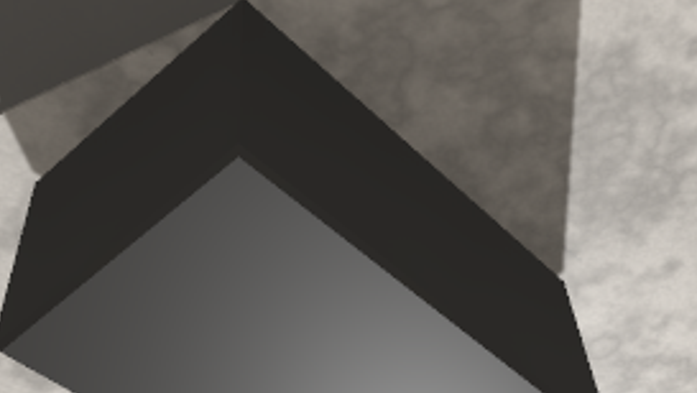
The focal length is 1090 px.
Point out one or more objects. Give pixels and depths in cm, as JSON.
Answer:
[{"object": "box", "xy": [299, 302], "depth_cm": 12.4}]

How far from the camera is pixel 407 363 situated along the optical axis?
0.432 feet

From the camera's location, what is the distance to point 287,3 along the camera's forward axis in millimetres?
137

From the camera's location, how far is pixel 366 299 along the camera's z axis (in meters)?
0.12

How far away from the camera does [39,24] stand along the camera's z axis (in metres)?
0.14

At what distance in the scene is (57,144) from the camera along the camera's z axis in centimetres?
14.8

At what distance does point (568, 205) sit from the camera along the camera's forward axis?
16.0 centimetres

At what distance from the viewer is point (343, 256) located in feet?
0.39
